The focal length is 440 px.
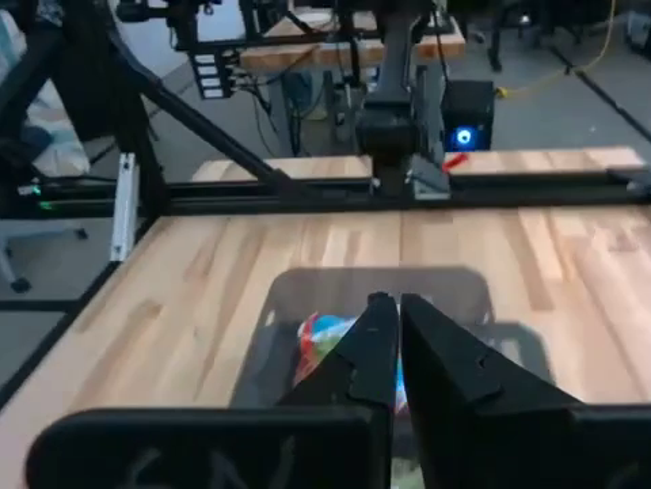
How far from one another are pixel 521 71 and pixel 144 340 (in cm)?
412.1

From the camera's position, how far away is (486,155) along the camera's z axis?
0.743 meters

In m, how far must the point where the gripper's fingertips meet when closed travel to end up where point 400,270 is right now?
0.306

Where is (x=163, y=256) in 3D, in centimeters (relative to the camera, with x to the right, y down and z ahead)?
(-21.7, 1.5, 61.9)

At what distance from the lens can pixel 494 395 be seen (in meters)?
0.059

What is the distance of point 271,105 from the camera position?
1708mm

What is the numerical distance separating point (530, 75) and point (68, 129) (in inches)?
138.46

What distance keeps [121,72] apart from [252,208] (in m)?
0.242

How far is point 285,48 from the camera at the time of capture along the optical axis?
158.5cm

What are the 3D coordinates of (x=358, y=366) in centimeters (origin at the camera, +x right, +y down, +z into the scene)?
(0.5, 1.9, 6.9)

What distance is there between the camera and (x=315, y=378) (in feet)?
0.218

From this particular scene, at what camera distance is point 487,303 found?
1.231 ft

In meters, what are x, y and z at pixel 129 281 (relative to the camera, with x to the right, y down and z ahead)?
(-0.246, 0.047, 0.582)

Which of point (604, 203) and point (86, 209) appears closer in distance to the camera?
point (604, 203)

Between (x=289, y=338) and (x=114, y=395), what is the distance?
17.5 centimetres

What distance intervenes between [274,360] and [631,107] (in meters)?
3.446

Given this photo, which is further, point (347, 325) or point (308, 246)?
point (308, 246)

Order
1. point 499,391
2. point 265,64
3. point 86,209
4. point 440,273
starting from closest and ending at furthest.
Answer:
point 499,391
point 440,273
point 86,209
point 265,64

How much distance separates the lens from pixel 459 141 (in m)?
1.929

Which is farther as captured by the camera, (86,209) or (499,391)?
(86,209)

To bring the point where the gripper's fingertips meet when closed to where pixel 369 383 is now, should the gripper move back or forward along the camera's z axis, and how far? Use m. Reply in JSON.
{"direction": "back", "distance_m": 0.044}

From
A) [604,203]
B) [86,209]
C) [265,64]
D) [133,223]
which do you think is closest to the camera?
[604,203]

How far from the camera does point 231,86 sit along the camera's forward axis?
172.2 cm

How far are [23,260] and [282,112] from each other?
1.477 m

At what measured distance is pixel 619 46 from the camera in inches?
160.01

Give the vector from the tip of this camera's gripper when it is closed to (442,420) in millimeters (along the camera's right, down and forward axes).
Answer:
(-1, 11, -37)

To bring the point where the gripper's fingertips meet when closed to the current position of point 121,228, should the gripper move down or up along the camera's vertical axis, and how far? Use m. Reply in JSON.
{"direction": "up", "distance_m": 0.039}
